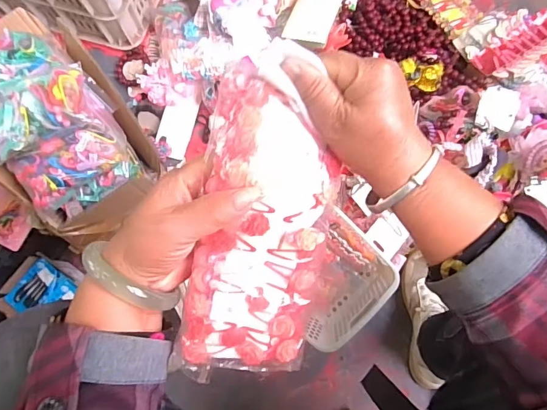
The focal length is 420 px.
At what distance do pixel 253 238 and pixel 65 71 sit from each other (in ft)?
1.344

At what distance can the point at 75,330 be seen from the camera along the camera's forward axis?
0.263 meters

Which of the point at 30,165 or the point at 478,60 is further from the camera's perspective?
the point at 478,60

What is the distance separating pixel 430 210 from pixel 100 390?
0.792 ft

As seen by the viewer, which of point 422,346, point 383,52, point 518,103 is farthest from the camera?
point 383,52

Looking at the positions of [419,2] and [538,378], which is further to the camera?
[419,2]

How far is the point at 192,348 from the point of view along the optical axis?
0.989ft

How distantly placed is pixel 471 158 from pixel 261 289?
22.08 inches

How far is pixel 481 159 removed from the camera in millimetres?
715

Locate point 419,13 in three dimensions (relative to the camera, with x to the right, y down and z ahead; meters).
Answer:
(0.311, -0.407, 0.882)

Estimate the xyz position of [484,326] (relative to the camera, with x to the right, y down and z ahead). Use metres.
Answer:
(0.146, 0.085, 0.287)

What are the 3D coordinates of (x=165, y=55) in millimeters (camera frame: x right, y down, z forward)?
(-209, -289, 807)

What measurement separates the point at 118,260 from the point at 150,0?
31.65 inches

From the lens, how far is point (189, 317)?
0.991 feet

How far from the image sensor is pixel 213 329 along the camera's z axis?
307 mm

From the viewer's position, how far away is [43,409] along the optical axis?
25.8 cm

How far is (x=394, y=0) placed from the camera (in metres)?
0.924

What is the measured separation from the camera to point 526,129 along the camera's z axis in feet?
2.459

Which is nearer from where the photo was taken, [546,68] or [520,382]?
[520,382]

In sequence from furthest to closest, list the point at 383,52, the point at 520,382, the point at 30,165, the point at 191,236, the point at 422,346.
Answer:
the point at 383,52 → the point at 422,346 → the point at 30,165 → the point at 520,382 → the point at 191,236

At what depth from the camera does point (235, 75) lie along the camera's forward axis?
274mm

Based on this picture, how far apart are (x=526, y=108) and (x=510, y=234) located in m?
0.623

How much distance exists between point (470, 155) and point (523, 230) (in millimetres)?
502
